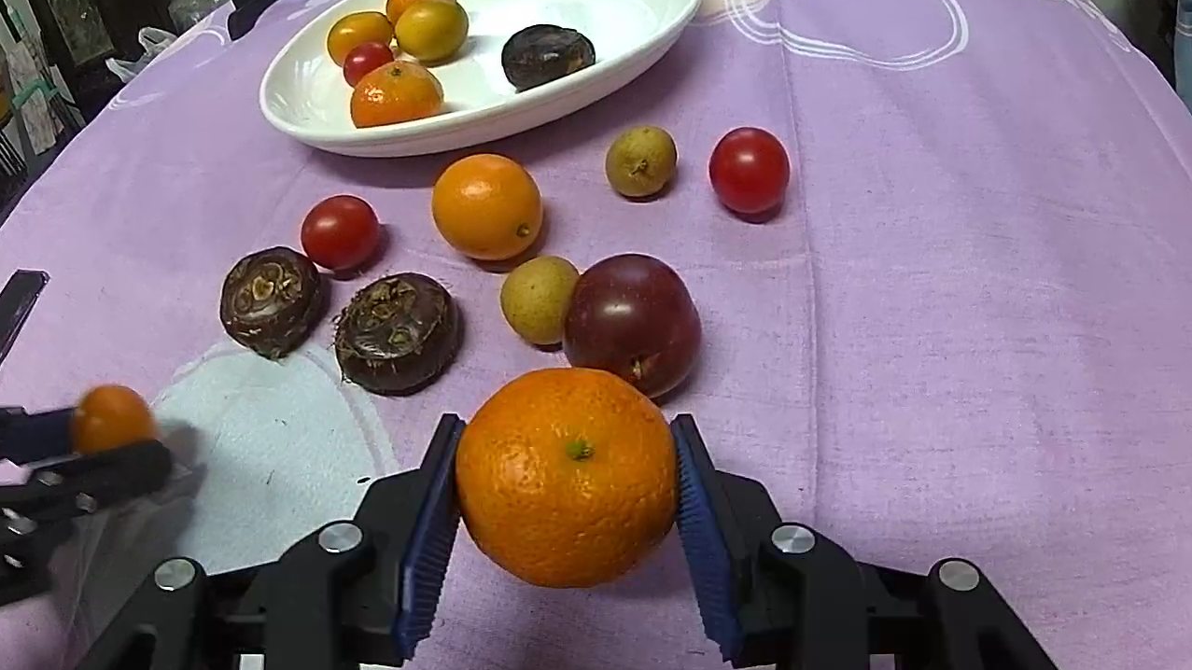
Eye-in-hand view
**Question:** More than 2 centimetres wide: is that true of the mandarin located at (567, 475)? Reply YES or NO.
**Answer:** YES

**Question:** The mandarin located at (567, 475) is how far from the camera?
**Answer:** about 3.7 inches

